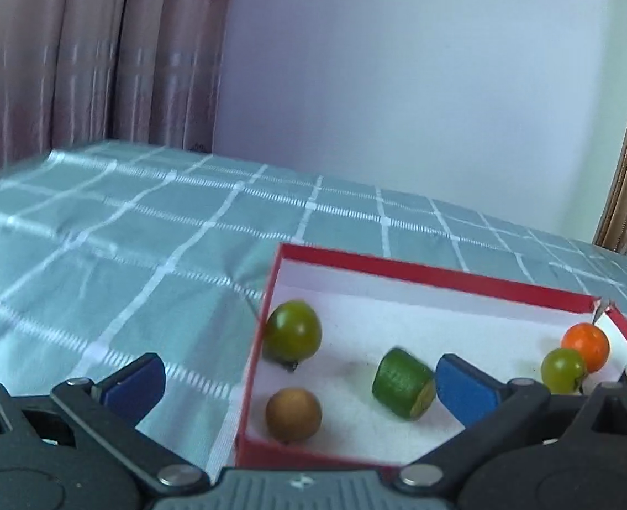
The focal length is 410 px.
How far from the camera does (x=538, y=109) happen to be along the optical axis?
971 millimetres

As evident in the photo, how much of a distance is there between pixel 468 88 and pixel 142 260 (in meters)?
1.03

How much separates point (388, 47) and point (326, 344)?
3.449ft

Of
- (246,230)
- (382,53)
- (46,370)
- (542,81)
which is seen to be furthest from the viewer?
(382,53)

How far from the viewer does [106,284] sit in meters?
0.27

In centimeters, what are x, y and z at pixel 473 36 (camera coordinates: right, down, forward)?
(44.9, -60.7, 97.0)

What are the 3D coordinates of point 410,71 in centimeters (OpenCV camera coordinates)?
(27.9, -52.1, 106.7)

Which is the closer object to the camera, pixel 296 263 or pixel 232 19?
pixel 296 263

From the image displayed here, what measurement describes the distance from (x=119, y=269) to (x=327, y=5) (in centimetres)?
110.0

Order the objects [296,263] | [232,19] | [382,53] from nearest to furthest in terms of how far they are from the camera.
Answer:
1. [296,263]
2. [382,53]
3. [232,19]

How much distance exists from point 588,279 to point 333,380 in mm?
453

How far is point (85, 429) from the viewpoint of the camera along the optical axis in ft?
0.23

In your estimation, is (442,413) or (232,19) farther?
(232,19)

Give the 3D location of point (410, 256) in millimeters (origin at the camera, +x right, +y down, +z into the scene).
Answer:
(104, 1, 433)

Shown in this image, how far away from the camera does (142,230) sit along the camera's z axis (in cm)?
36.0

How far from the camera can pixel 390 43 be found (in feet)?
3.46

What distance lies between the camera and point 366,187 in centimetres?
64.3

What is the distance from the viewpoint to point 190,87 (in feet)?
3.92

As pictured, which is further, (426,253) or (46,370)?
(426,253)

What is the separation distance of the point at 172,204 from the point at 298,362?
268 millimetres

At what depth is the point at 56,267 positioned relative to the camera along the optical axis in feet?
0.90

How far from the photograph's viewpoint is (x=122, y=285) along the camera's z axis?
0.28 m

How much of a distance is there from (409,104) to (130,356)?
42.51 inches
